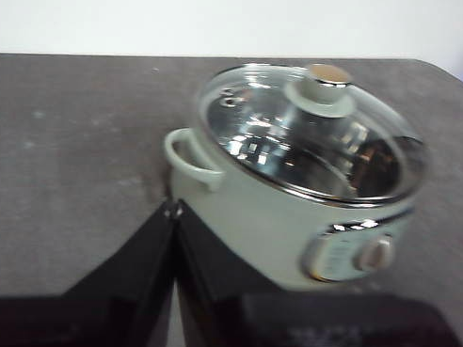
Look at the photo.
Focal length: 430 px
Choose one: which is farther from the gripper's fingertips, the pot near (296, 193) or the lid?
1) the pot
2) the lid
2

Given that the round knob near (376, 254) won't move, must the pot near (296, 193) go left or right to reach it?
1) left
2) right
2

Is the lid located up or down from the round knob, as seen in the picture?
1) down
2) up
2

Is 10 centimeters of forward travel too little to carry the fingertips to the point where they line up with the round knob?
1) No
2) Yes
2

